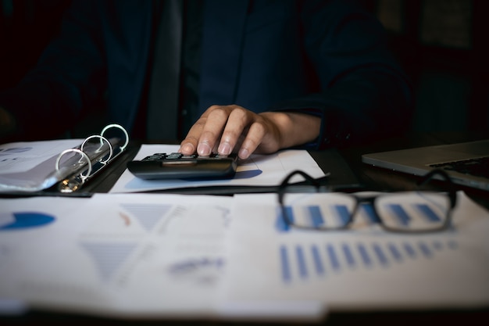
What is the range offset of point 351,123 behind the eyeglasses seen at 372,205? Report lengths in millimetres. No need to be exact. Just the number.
341
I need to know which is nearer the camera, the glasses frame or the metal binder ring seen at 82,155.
glasses frame
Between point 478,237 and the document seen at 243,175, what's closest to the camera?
point 478,237
